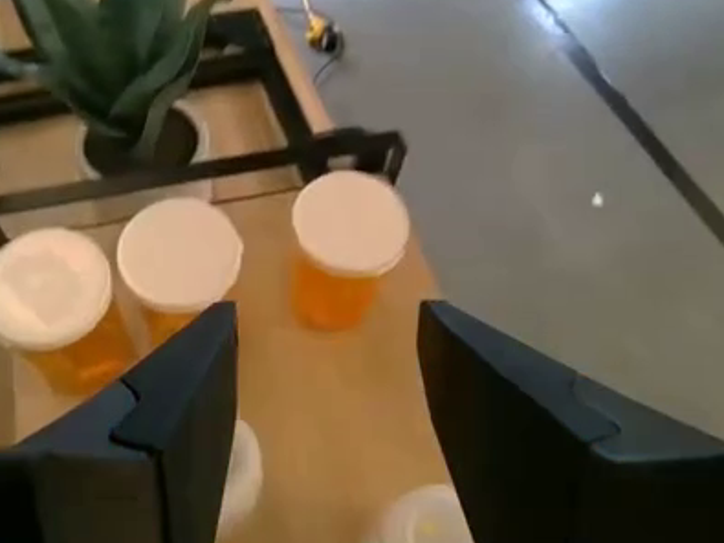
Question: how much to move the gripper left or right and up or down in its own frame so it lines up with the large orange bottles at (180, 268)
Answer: Left 4.6 cm / down 3.4 cm.

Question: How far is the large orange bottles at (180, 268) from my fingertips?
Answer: 11.2 cm.

